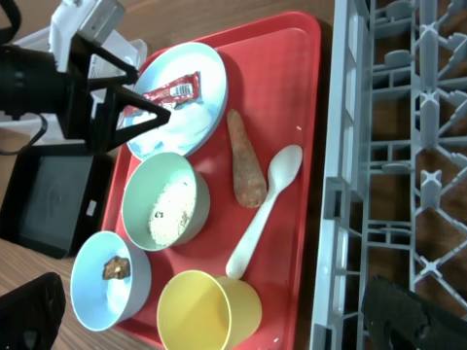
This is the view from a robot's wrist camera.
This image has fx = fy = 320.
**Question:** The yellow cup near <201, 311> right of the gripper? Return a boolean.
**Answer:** False

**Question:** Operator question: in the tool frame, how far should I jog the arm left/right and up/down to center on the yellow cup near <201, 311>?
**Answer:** Shift 13 millimeters to the left and 182 millimeters down.

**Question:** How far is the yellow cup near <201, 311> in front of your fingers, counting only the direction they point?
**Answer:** Something like 155 millimeters.

